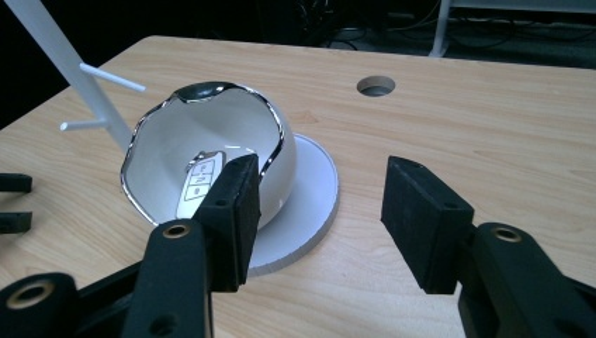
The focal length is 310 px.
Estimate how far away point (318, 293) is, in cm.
23.4
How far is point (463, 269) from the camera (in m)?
0.074
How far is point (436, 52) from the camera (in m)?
1.462
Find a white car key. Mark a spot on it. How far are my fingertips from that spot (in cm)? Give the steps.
Where the fingertips would meet: pixel (321, 186), depth ≈ 11.2 cm
White car key: pixel (205, 168), depth ≈ 26.8 cm
Ahead = object depth - fingertip depth = 26.8 - 11.2 = 15.6 cm
Right of the fingertips ≈ -8.9 cm
Down from the fingertips ≈ -0.7 cm
Total distance = √(ahead² + right² + down²) = √(15.6² + (-8.9)² + (-0.7)²) = 18.0 cm
